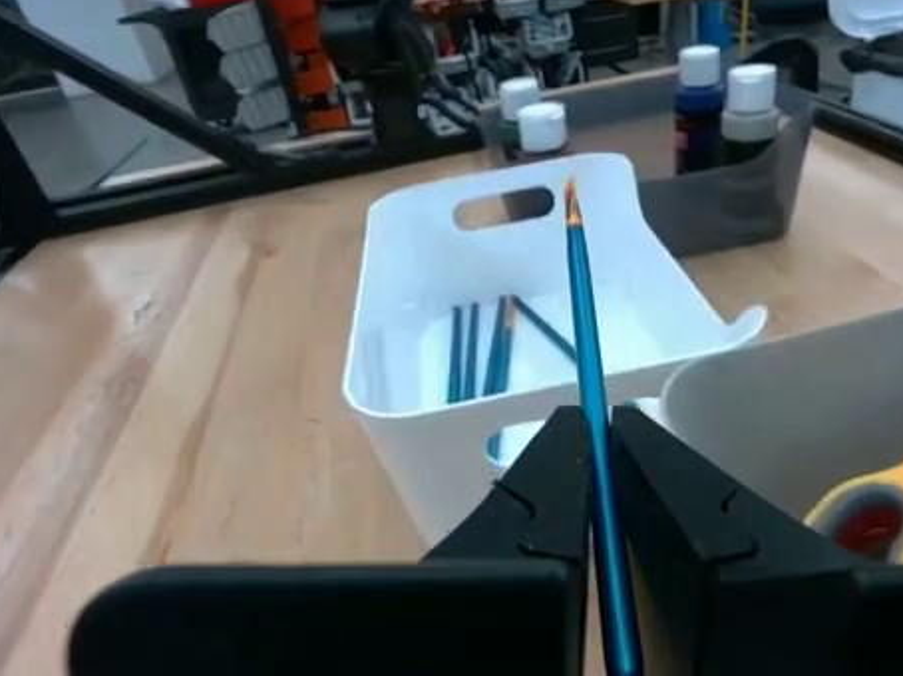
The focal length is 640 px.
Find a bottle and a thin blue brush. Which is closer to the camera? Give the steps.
Bottle: pixel (752, 118), depth ≈ 37.7 cm
Thin blue brush: pixel (615, 605), depth ≈ 7.9 cm
Compare the depths: 7.9 < 37.7
Closer: thin blue brush
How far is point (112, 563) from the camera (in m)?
0.261
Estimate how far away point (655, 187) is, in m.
0.374
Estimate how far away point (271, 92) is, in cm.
247.9
